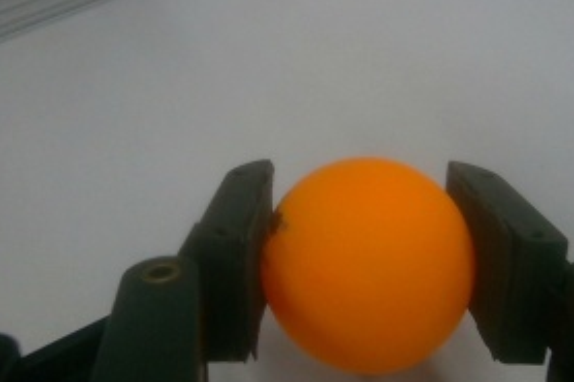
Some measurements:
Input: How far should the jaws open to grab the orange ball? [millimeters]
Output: roughly 35 millimeters
